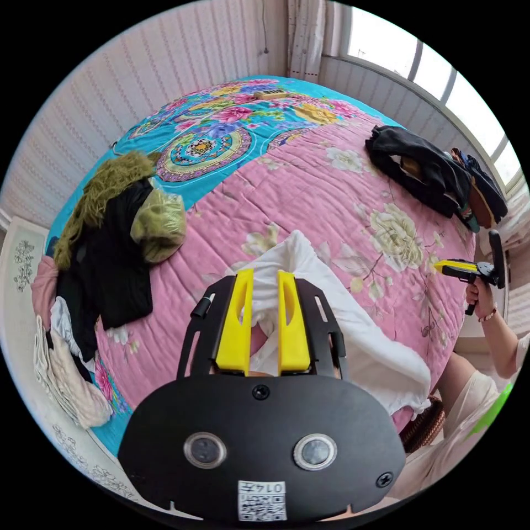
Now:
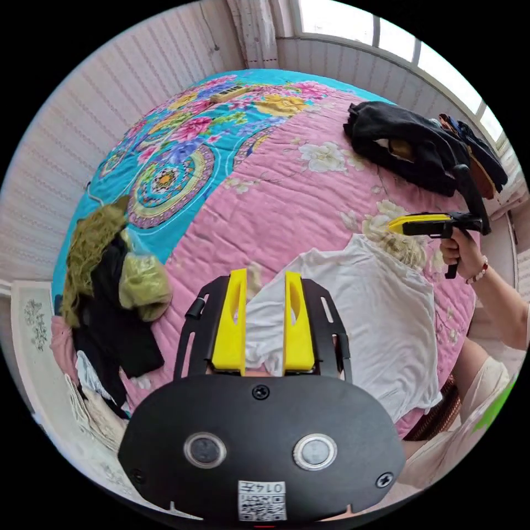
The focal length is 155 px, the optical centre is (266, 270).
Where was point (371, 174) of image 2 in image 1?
[383, 181]
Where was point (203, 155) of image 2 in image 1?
[241, 136]
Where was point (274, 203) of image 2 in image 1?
[298, 182]
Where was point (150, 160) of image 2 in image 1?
[188, 130]
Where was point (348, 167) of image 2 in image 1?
[364, 171]
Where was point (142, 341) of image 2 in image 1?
[137, 280]
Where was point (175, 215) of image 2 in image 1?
[206, 174]
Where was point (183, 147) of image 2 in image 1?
[222, 126]
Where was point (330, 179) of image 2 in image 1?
[348, 176]
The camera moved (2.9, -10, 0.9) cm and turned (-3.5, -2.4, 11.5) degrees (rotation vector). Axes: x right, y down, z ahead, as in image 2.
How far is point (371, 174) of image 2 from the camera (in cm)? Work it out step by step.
Same point in image 1: (383, 181)
Lens distortion: too large to triangulate
Depth ≈ 29.4 cm
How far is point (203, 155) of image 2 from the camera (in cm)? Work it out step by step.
Same point in image 1: (241, 136)
Lens distortion: too large to triangulate
Depth ≈ 36.2 cm
